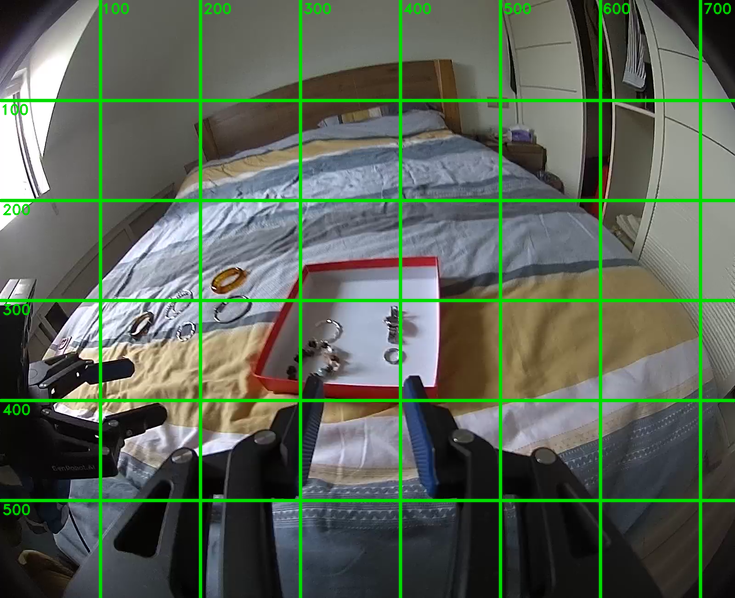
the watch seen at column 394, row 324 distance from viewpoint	35 centimeters.
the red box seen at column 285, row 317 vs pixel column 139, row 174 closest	The red box seen at column 285, row 317.
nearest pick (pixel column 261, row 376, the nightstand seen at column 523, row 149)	Pixel column 261, row 376.
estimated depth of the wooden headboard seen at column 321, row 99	146 centimeters.
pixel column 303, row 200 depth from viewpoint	79 centimeters.
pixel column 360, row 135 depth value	137 centimeters.
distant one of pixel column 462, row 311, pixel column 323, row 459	Pixel column 462, row 311.
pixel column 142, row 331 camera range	46 centimeters.
